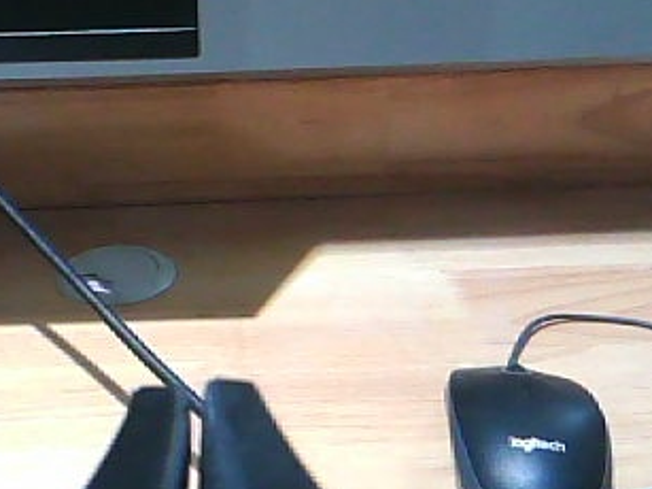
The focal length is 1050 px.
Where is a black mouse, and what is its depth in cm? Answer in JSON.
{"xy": [527, 428], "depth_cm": 40.3}
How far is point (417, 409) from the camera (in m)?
0.470
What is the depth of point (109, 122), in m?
0.642
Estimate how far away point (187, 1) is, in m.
0.432
